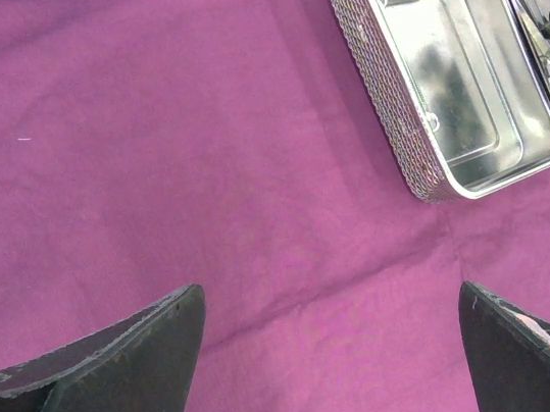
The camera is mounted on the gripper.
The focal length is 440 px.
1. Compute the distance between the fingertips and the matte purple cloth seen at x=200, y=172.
23.7cm
